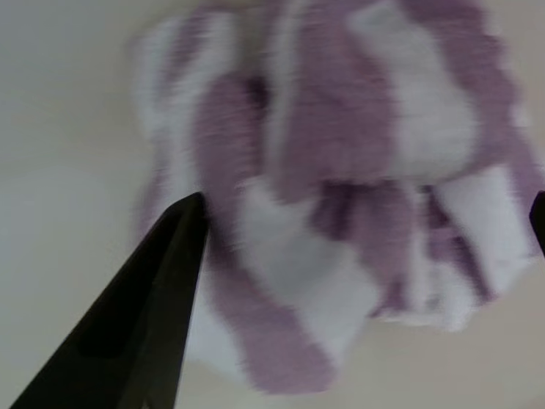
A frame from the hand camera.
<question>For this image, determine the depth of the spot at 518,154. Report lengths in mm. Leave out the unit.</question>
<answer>175</answer>
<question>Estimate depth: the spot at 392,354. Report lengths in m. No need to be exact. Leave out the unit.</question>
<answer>0.20</answer>
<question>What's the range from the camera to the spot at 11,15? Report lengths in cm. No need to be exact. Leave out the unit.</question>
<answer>18</answer>
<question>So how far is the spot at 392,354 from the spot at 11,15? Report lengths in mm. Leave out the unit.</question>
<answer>199</answer>
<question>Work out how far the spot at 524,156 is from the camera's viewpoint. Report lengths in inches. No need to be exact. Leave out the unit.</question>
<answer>7</answer>
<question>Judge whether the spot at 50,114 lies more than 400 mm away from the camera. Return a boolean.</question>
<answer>False</answer>
